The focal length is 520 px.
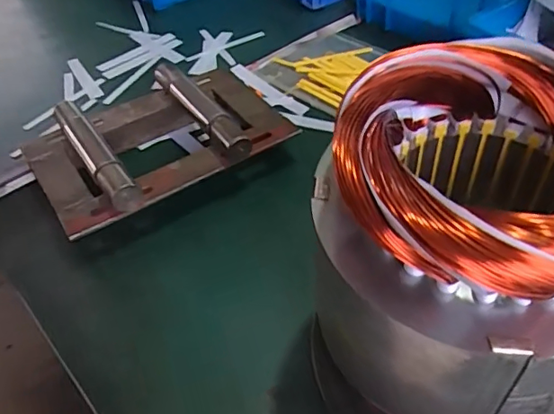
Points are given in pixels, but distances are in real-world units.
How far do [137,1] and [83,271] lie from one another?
0.433 m

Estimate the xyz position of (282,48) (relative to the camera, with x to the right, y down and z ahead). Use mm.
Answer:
(7, -176, 578)

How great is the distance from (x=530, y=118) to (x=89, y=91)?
440 mm

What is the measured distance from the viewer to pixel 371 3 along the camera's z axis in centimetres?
58.7

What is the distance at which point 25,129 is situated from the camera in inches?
19.55

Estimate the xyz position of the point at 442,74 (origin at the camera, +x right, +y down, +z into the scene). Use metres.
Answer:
(0.071, -0.057, 0.223)

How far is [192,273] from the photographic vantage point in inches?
15.34

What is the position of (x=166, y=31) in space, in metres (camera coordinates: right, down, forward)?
(-0.130, -0.207, 0.626)

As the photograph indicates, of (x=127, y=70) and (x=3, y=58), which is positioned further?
(x=3, y=58)

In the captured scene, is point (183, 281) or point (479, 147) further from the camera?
point (183, 281)

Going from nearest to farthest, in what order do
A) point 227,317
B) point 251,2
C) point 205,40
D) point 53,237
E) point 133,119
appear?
point 227,317 < point 53,237 < point 133,119 < point 205,40 < point 251,2

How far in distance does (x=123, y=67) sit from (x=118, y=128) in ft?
0.448

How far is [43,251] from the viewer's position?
1.323ft

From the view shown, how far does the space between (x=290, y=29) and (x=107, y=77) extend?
207 mm

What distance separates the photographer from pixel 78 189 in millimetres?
407

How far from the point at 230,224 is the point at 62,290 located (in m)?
0.129

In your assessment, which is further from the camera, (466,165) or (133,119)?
(133,119)

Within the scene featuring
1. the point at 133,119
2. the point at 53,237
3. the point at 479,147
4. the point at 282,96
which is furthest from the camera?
the point at 282,96

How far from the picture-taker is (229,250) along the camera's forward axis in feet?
1.320

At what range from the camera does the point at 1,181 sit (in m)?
0.448

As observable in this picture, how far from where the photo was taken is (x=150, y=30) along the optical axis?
2.105 feet

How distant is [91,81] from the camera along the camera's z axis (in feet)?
1.831

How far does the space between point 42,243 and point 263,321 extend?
0.599ft
